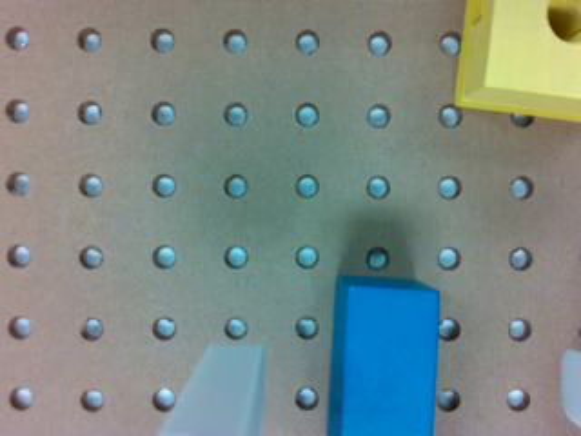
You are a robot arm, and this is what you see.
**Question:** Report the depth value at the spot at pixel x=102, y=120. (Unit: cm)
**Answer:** Looks like 19.6 cm.

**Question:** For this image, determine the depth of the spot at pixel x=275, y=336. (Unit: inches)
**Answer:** I'd estimate 7.8 in.

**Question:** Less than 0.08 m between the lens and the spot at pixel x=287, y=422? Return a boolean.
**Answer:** false

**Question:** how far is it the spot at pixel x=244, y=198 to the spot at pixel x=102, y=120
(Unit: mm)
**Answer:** approx 56 mm

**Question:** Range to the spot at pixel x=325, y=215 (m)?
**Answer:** Close to 0.198 m.

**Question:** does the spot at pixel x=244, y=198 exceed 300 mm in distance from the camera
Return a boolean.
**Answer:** false

